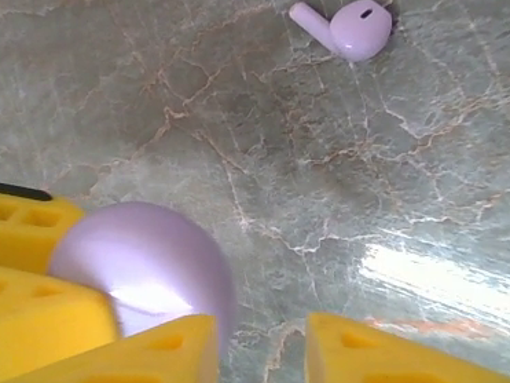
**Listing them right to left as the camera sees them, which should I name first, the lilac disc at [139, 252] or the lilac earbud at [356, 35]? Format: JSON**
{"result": "the lilac earbud"}

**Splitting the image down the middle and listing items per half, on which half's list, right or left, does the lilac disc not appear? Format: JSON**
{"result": "right"}

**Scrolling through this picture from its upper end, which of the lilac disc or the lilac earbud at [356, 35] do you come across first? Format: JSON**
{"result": "the lilac earbud"}

